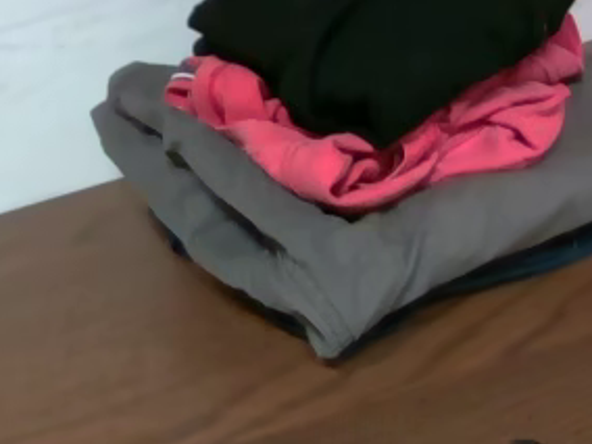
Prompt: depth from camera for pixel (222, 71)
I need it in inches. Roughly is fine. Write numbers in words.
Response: Sixteen inches.

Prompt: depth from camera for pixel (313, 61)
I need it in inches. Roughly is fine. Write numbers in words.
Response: Fourteen inches.

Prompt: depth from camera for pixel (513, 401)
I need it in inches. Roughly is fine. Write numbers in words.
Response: Thirteen inches.

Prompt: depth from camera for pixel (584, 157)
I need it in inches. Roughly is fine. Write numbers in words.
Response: Fifteen inches.

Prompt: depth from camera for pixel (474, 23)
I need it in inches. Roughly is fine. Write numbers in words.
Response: Fourteen inches.

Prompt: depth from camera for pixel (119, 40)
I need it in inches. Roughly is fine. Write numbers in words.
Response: Twenty-two inches.

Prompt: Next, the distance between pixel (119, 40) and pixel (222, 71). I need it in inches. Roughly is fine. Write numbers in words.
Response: Eight inches.

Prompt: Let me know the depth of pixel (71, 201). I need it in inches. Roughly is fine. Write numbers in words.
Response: Twenty-three inches.

